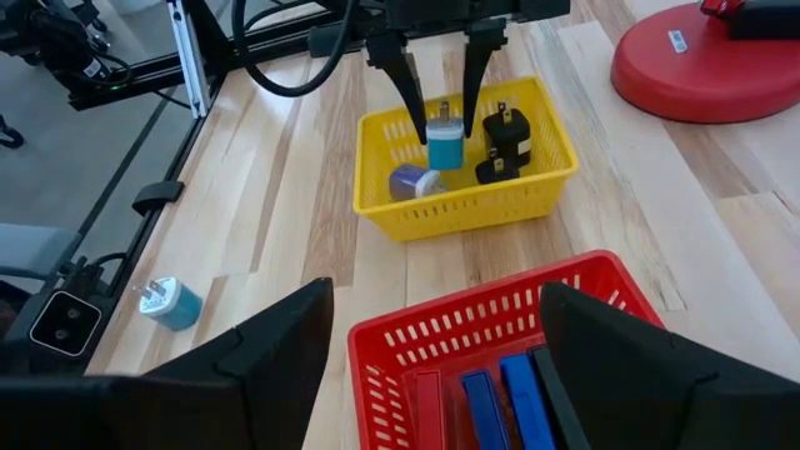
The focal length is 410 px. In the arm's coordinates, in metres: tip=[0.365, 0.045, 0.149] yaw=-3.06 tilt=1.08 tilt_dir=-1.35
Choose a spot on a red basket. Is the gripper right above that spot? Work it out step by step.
Red basket: pixel (451, 335)
Spot straight below the gripper: (484, 422)
Error right in the image ≈ -0.014 m
Error up in the image ≈ 0.052 m
Image right, in the arm's axes = (cos(yaw), sin(yaw)) = (cos(-3.06), sin(-3.06)) = (-0.997, -0.082)
Image up, in the arm's axes = (-sin(yaw), cos(yaw)) = (0.082, -0.997)
Move = error right × image right + error up × image up = -0.014 × (-0.997, -0.082) + 0.052 × (0.082, -0.997) = (0.018, -0.051) m
Goal = tip + move = (0.365, 0.045) + (0.018, -0.051) = (0.383, -0.006) m
Distance to move = √(0.018² + (-0.051)²) = 0.054 m
Lined up (within 0.02 m)? 0.054 ≥ 0.02, so no
